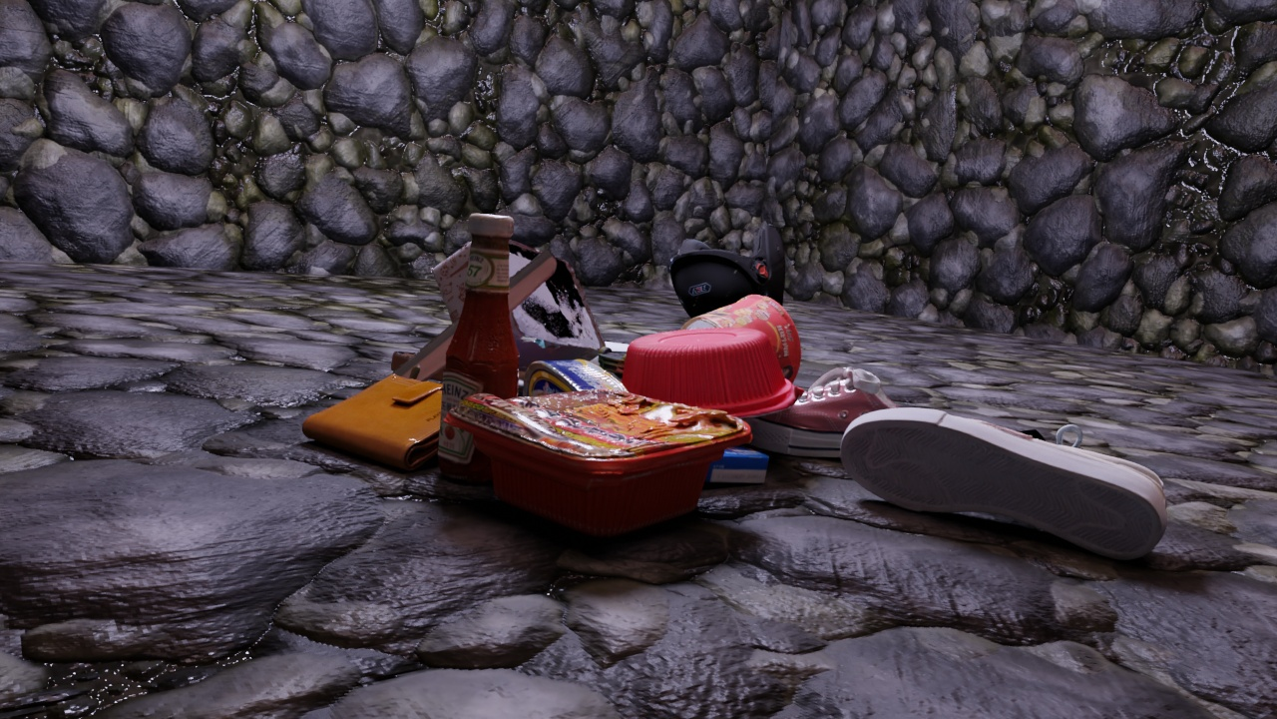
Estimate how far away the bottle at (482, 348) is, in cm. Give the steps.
Edges: (489, 214), (472, 483)
Actual span ~ 21.0 cm
Span in pixels = sqrt((489 - 472)**2 + (483 - 214)**2) = 270 px
Focal length ~ 920 px
Distance from the camera = focal length * actual span / span in pixels = 920 * 21.0 / 270 = 71.6 cm
